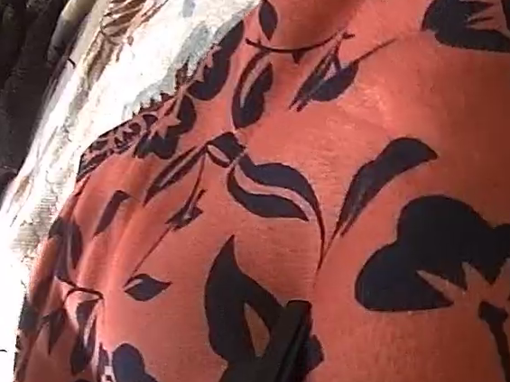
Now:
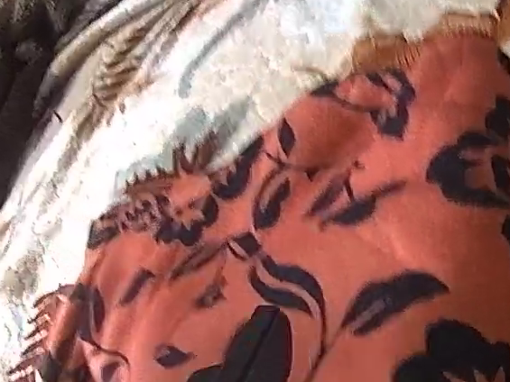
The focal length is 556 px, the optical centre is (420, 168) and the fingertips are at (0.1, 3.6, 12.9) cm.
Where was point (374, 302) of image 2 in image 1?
[359, 189]
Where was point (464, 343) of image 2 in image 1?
[455, 228]
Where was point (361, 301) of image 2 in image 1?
[351, 191]
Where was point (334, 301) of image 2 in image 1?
[326, 197]
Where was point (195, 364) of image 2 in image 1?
[172, 294]
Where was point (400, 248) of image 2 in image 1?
[386, 113]
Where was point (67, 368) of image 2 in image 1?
[43, 314]
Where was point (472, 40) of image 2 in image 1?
out of view
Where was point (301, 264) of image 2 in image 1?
[285, 159]
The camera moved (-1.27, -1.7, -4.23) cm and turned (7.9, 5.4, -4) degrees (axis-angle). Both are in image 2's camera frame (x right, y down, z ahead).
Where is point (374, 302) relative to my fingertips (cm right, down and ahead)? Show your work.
Same point in image 1: (359, 189)
Lens distortion: small
Corrected for the turn = (359, 189) rotated by (-7.9, -5.4, 4) degrees = (300, 261)
Shift in x = 300 − 374 = -74 px
Pixels from centre = 300 − 420 = -120 px
Depth = (focal length × move right − pixels from centre × move ahead) / shift = (556 × (-1.27) − (-120) × (-4.23)) / (-74) = (-706.12 − 507.6) / (-74) = -1213.72 / (-74) = 16.4 cm
Right of the camera ≈ -1.4 cm
Down from the camera ≈ 4.1 cm
From the fingertips = (right, down, depth) − fingertips = (-1.4, 4.1, 16.4) − (0.1, 3.6, 12.9) = (-1.5, 0.5, 3.5) cm
Between the fingers? no
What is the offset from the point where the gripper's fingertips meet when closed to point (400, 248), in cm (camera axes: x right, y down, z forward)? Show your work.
Same point in image 1: (386, 113)
Lens distortion: small
Corrected for the turn = (386, 113) rotated by (-7.9, -5.4, 4) degrees = (334, 186)
Shift in x = 334 − 400 = -66 px
Pixels from centre = 334 − 420 = -86 px
Depth = (focal length × move right − pixels from centre × move ahead) / shift = (556 × (-1.27) − (-86) × (-4.23)) / (-66) = (-706.12 − 363.78) / (-66) = -1069.9 / (-66) = 16.2 cm
Right of the camera = (x − centre x) × depth / focal length = (400 − 420) × 16.2 / 556 = -0.6 cm
Down from the camera = (y − centre y) × depth / focal length = (248 − 168) × 16.2 / 556 = 2.3 cm
From the fingertips = (right, down, depth) − fingertips = (-0.6, 2.3, 16.2) − (0.1, 3.6, 12.9) = (-0.7, -1.3, 3.3) cm
Between the fingers? no
